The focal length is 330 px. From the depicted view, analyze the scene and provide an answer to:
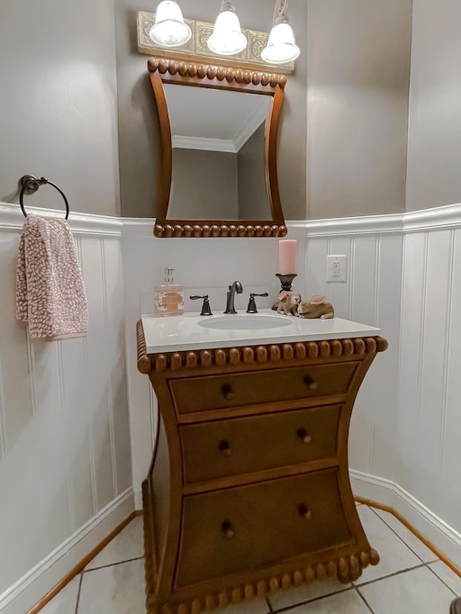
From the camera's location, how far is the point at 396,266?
4.69ft

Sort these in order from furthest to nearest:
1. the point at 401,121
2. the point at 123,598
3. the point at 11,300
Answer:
the point at 401,121 → the point at 123,598 → the point at 11,300

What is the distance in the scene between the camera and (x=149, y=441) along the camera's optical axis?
4.94 ft

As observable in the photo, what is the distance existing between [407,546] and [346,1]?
2234 mm

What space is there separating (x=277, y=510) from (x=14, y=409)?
2.82ft

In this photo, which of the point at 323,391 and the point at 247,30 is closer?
the point at 323,391

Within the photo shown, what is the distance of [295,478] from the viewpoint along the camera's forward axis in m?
1.07

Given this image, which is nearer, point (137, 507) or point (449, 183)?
point (449, 183)

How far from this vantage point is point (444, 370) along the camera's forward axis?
1287 millimetres

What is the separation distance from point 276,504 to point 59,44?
1.64 metres

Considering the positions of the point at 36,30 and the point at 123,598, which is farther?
the point at 123,598

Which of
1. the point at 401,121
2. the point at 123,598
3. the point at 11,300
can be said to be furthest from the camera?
the point at 401,121

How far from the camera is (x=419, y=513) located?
142cm

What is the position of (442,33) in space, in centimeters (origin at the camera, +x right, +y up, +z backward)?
(75, 97, -117)

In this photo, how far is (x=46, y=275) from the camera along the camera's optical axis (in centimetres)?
90

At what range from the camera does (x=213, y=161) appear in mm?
1396

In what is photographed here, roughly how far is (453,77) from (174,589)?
6.10 feet

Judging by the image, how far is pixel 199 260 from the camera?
1.47 metres

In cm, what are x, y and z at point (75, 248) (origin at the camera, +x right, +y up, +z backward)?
(-49, 19, -101)

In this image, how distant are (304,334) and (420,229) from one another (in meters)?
0.76

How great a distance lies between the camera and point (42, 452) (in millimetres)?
1070

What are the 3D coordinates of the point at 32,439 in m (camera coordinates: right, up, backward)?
(-0.63, -0.42, -1.03)

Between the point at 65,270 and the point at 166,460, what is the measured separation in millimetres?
685
